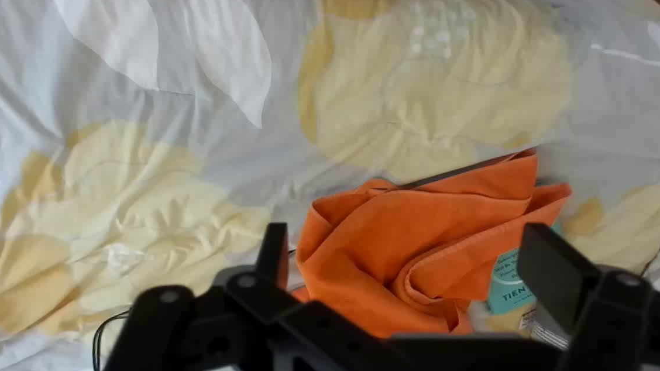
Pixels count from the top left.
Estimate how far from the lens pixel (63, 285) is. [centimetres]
It's 65.0 centimetres away.
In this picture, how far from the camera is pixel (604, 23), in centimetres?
About 60.5 centimetres from the camera.
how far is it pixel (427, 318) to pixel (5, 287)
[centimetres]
Approximately 65.1 centimetres.
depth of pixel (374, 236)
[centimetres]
About 65.3 centimetres.
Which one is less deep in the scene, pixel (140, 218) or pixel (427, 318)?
Pixel (140, 218), it seems.
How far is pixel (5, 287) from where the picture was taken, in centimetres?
About 62.7 centimetres from the camera.
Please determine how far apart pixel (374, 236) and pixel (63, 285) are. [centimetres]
~48.5 centimetres
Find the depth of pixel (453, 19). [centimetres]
Estimated at 56.0 centimetres.
